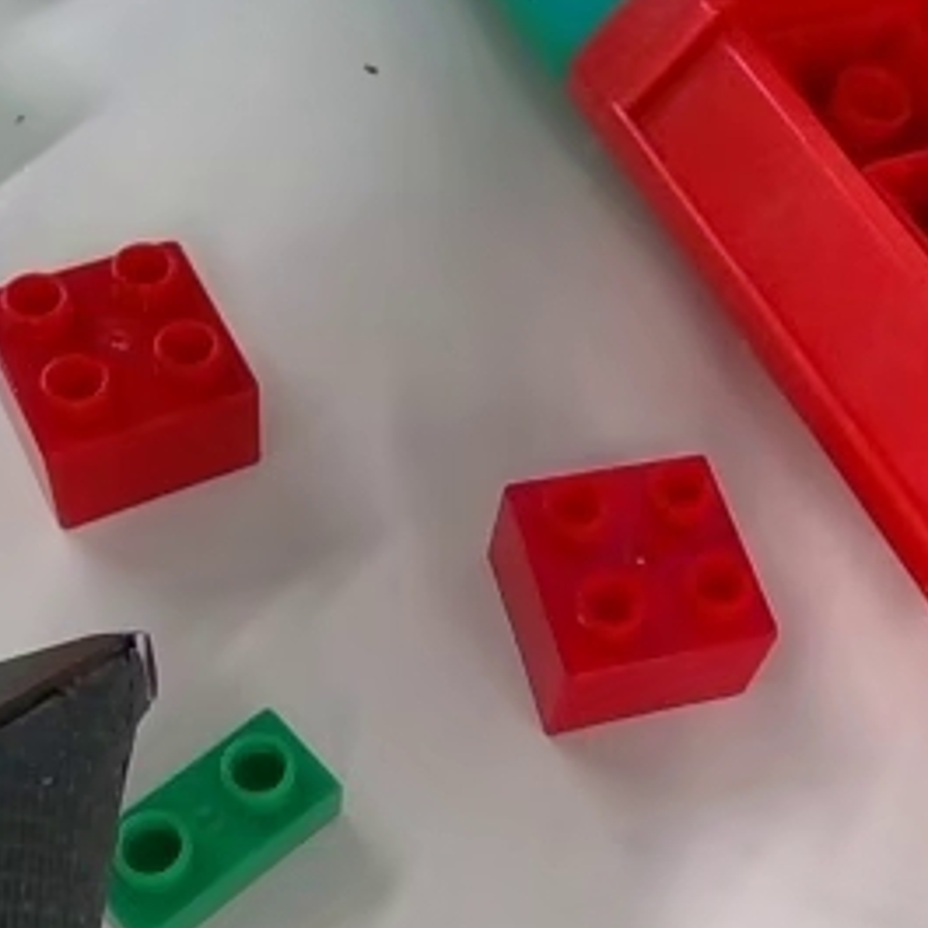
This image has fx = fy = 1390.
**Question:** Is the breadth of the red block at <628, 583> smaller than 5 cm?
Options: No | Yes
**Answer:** Yes

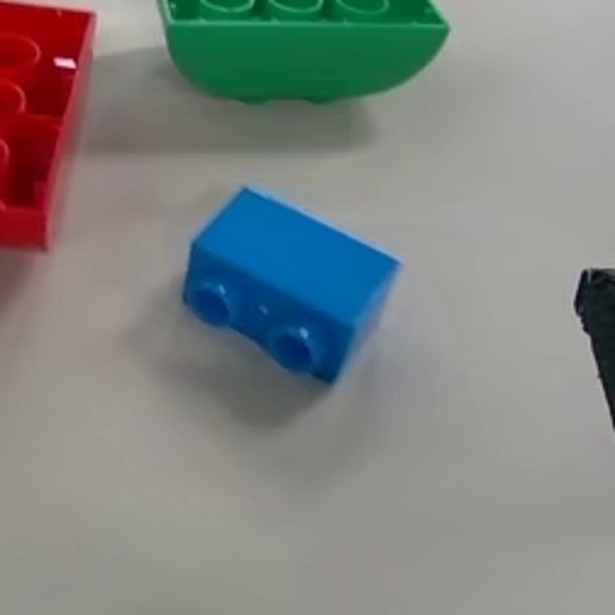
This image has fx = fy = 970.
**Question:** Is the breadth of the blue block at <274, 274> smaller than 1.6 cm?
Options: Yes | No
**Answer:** No

